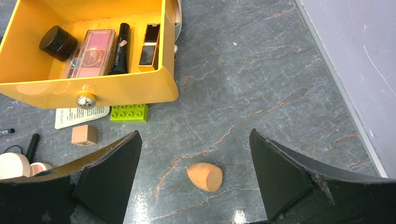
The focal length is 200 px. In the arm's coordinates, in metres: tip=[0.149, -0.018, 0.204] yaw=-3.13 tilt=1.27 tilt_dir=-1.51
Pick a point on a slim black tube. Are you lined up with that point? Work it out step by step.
Slim black tube: pixel (121, 49)
Spot straight below the gripper: (210, 164)
Offset right in the picture ~ -0.125 m
Offset up in the picture ~ 0.160 m
Picture right, in the arm's axes = (cos(yaw), sin(yaw)) = (cos(-3.13), sin(-3.13)) = (-1.000, -0.012)
Picture up, in the arm's axes = (-sin(yaw), cos(yaw)) = (0.012, -1.000)
Move = offset right * picture right + offset up * picture up = -0.125 * (-1.000, -0.012) + 0.160 * (0.012, -1.000) = (0.127, -0.159) m
Goal = tip + move = (0.149, -0.018) + (0.127, -0.159) = (0.276, -0.177) m
Length of the move = sqrt(0.127**2 + (-0.159)**2) = 0.203 m
Lined up (within 0.02 m)? 0.203 >= 0.02, so no
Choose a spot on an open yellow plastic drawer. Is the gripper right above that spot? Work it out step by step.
Open yellow plastic drawer: pixel (93, 88)
Spot straight below the gripper: (210, 164)
Offset right in the picture ~ -0.132 m
Offset up in the picture ~ 0.076 m
Picture right, in the arm's axes = (cos(yaw), sin(yaw)) = (cos(-3.13), sin(-3.13)) = (-1.000, -0.012)
Picture up, in the arm's axes = (-sin(yaw), cos(yaw)) = (0.012, -1.000)
Move = offset right * picture right + offset up * picture up = -0.132 * (-1.000, -0.012) + 0.076 * (0.012, -1.000) = (0.133, -0.074) m
Goal = tip + move = (0.149, -0.018) + (0.133, -0.074) = (0.282, -0.092) m
Length of the move = sqrt(0.133**2 + (-0.074)**2) = 0.152 m
Lined up (within 0.02 m)? 0.152 >= 0.02, so no
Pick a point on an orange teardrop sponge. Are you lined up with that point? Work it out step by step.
Orange teardrop sponge: pixel (205, 176)
Spot straight below the gripper: (210, 164)
Offset right in the picture ~ -0.007 m
Offset up in the picture ~ -0.018 m
Picture right, in the arm's axes = (cos(yaw), sin(yaw)) = (cos(-3.13), sin(-3.13)) = (-1.000, -0.012)
Picture up, in the arm's axes = (-sin(yaw), cos(yaw)) = (0.012, -1.000)
Move = offset right * picture right + offset up * picture up = -0.007 * (-1.000, -0.012) + (-0.018) * (0.012, -1.000) = (0.007, 0.018) m
Goal = tip + move = (0.149, -0.018) + (0.007, 0.018) = (0.156, 0.000) m
Length of the move = sqrt(0.007**2 + 0.018**2) = 0.019 m
Lined up (within 0.02 m)? 0.019 < 0.02, so yes
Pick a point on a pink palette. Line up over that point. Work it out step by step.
Pink palette: pixel (92, 51)
Spot straight below the gripper: (210, 164)
Offset right in the picture ~ -0.169 m
Offset up in the picture ~ 0.157 m
Picture right, in the arm's axes = (cos(yaw), sin(yaw)) = (cos(-3.13), sin(-3.13)) = (-1.000, -0.012)
Picture up, in the arm's axes = (-sin(yaw), cos(yaw)) = (0.012, -1.000)
Move = offset right * picture right + offset up * picture up = -0.169 * (-1.000, -0.012) + 0.157 * (0.012, -1.000) = (0.171, -0.155) m
Goal = tip + move = (0.149, -0.018) + (0.171, -0.155) = (0.320, -0.173) m
Length of the move = sqrt(0.171**2 + (-0.155)**2) = 0.231 m
Lined up before the move (within 0.02 m)? 0.231 >= 0.02, so no
